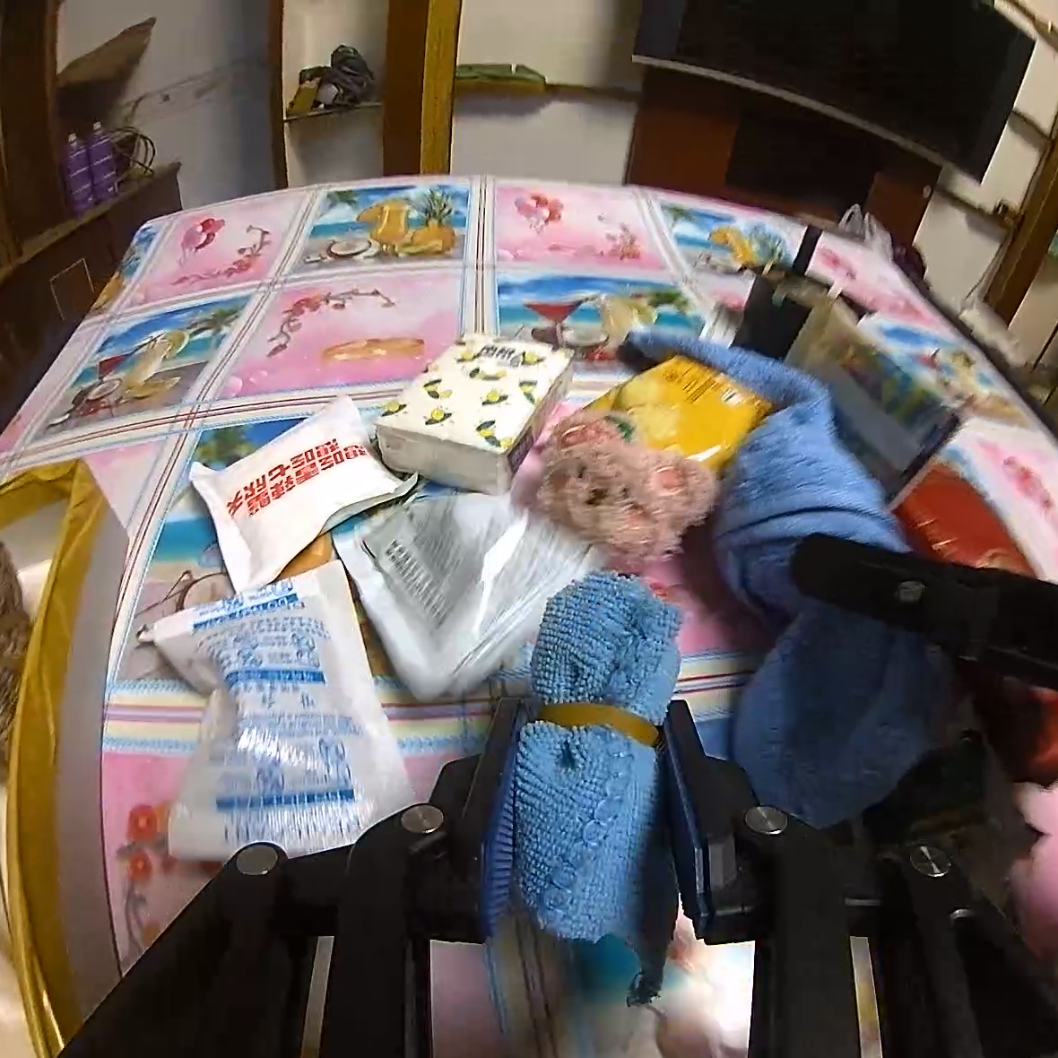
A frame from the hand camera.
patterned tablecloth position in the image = (381, 260)
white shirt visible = 0
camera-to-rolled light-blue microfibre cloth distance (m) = 0.093
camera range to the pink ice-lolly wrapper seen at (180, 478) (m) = Not in the image
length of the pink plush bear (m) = 0.052
